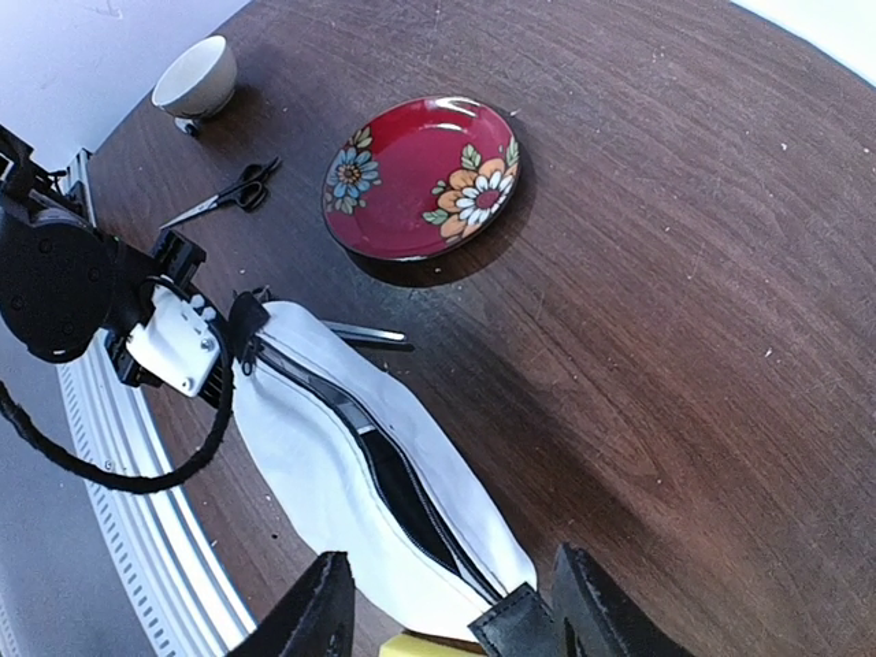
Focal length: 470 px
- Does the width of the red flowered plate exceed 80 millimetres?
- yes
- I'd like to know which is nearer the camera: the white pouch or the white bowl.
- The white pouch, by the look of it.
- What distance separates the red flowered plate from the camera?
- It's about 347 millimetres away.
